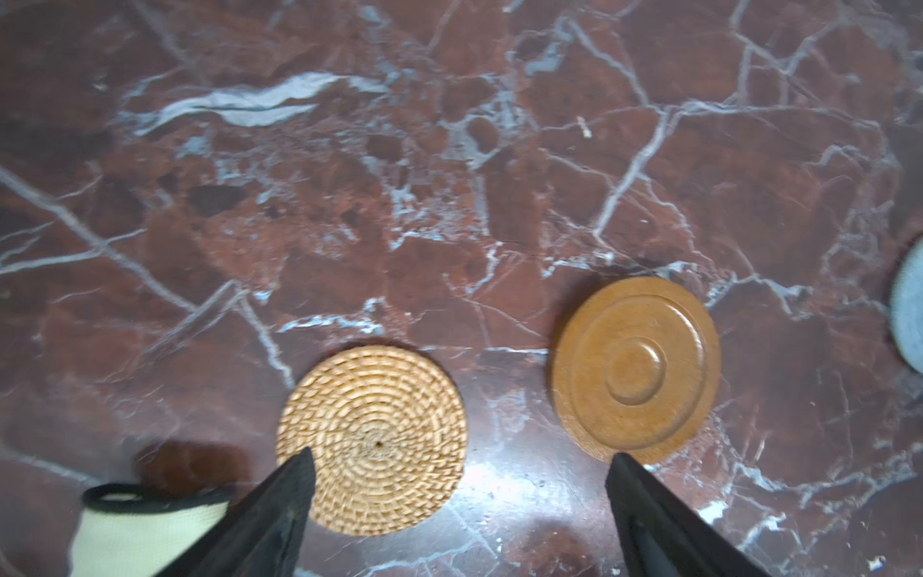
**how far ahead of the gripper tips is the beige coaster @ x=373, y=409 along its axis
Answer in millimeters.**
Around 74 mm to go.

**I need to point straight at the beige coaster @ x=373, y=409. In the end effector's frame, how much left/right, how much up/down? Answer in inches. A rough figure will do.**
The alignment correction needed for the beige coaster @ x=373, y=409 in gripper coordinates is 2 in to the left and 2 in down.

